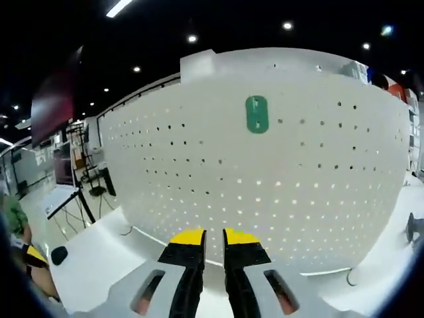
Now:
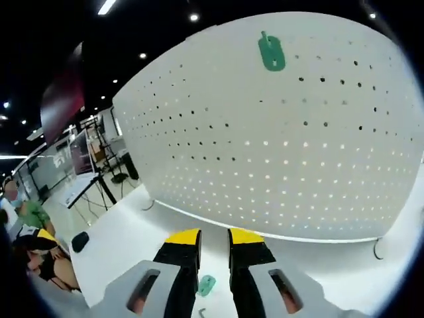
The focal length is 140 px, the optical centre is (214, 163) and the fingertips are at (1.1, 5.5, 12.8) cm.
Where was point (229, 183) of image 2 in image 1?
[216, 217]
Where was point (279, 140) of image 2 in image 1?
[266, 180]
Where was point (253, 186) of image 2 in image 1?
[241, 221]
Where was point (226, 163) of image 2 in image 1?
[216, 198]
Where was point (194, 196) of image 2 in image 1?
[177, 226]
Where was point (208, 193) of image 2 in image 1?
[192, 225]
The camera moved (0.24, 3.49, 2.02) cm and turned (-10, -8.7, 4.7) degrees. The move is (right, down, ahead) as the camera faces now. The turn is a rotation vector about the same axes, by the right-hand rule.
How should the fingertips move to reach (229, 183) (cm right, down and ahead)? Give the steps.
Match in image 1: (216, 217)
Lens distortion: too large to triangulate
Depth: about 23.1 cm
Right of the camera: about 2.6 cm
Down from the camera: about 3.2 cm
Offset = (right, down, depth) - fingertips = (2.6, 3.2, 23.1) - (1.1, 5.5, 12.8) = (1.5, -2.3, 10.3) cm
Between the fingers? no
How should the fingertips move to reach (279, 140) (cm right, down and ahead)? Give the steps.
Match in image 1: (266, 180)
Lens distortion: too large to triangulate
Depth: about 15.7 cm
Right of the camera: about 8.0 cm
Down from the camera: about -2.8 cm
Offset = (right, down, depth) - fingertips = (8.0, -2.8, 15.7) - (1.1, 5.5, 12.8) = (6.9, -8.3, 2.9) cm
Between the fingers? no
